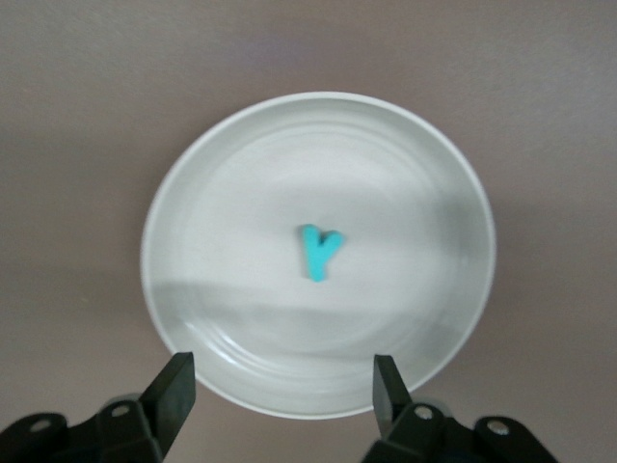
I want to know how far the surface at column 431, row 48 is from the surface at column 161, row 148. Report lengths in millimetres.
158 mm.
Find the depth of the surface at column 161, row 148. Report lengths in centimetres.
20.8 cm.
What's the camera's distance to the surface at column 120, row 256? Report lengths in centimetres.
22.5 cm.
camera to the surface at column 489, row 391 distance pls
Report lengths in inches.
10.7 in.
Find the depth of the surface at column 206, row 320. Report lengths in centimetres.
23.1 cm.
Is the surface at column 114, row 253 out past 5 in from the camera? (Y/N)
Y.
